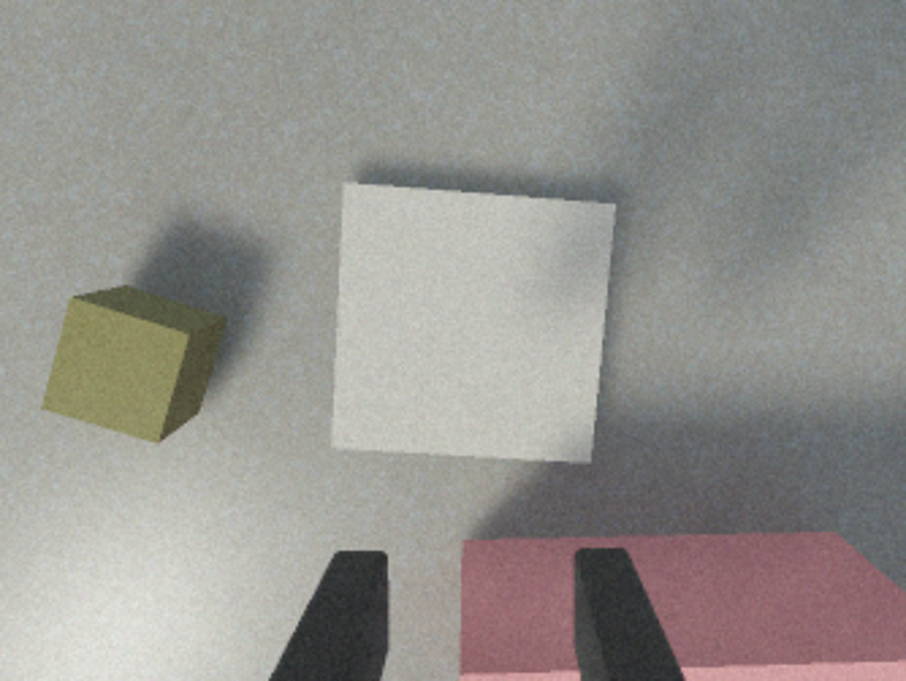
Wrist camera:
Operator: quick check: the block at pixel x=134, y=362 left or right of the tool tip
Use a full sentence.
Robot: To grasp the block at pixel x=134, y=362, the jaws have to slide left.
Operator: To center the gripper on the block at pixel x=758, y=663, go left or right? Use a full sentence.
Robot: With the gripper as reference, the block at pixel x=758, y=663 sits to the right.
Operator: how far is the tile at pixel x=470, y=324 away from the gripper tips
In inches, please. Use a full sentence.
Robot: The separation between the fingertips and the tile at pixel x=470, y=324 measures 3.5 in.
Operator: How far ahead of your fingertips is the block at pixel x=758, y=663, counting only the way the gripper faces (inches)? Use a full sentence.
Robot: The gripper's remaining advance to be level with the block at pixel x=758, y=663 is 0.9 in.
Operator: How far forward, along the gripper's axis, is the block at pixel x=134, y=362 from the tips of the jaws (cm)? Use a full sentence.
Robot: Looking down the gripper's axis, the fingertips are behind the block at pixel x=134, y=362 by 5.1 cm.
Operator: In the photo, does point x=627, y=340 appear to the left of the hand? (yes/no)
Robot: No.
